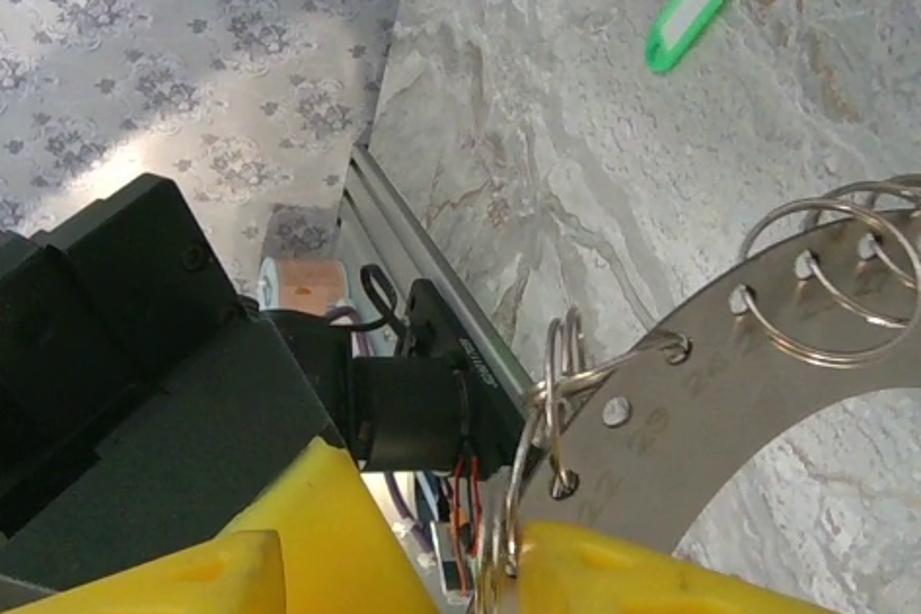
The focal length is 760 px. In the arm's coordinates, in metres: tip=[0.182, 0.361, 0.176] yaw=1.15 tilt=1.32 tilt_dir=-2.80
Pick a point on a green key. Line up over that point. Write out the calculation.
Green key: at (692, 10)
Where the gripper would land: right of the picture
Gap right in the picture ≈ -0.083 m
Gap up in the picture ≈ 0.182 m
Picture right, in the arm's axes = (cos(yaw), sin(yaw)) = (cos(1.15), sin(1.15)) = (0.408, 0.913)
Picture up, in the arm's axes = (-sin(yaw), cos(yaw)) = (-0.913, 0.408)
Move = gap right × picture right + gap up × picture up = -0.083 × (0.408, 0.913) + 0.182 × (-0.913, 0.408) = (-0.200, -0.002) m
Goal = tip + move = (0.182, 0.361) + (-0.200, -0.002) = (-0.018, 0.359) m
Length of the move = √((-0.200)² + (-0.002)²) = 0.200 m
Lined up before moving (within 0.02 m)? 0.200 ≥ 0.02, so no
